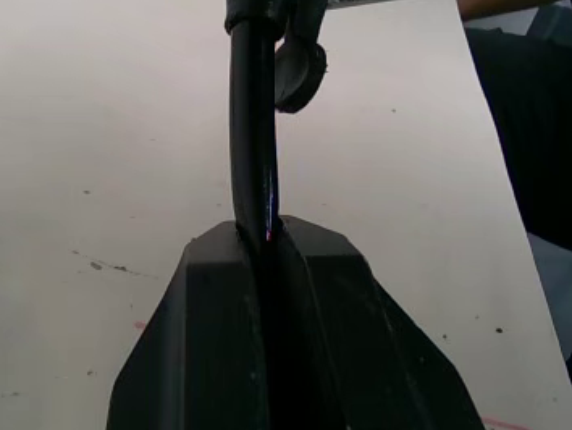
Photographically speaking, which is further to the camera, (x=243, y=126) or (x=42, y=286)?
(x=42, y=286)

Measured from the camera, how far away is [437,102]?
0.367 meters

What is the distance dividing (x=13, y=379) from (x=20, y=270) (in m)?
0.041

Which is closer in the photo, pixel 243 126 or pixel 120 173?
pixel 243 126

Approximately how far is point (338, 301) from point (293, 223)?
0.022 m

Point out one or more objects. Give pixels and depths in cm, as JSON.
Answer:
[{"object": "black hose", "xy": [254, 136], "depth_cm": 9.3}]

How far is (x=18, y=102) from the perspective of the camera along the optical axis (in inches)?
10.34

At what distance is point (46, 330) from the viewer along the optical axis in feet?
0.592

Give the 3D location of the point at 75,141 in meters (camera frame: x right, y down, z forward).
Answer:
(-0.087, -0.030, 0.252)

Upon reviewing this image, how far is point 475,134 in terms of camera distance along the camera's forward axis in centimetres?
35.0

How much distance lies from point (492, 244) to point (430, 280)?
0.043m

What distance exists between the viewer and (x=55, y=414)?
0.527 ft

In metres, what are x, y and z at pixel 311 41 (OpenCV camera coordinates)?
(0.004, -0.031, 0.112)

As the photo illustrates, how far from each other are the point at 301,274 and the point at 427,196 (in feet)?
0.732

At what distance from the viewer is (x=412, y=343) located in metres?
0.071

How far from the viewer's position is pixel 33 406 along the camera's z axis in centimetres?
16.0

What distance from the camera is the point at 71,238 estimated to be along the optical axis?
0.692ft

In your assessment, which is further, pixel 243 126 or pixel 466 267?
pixel 466 267
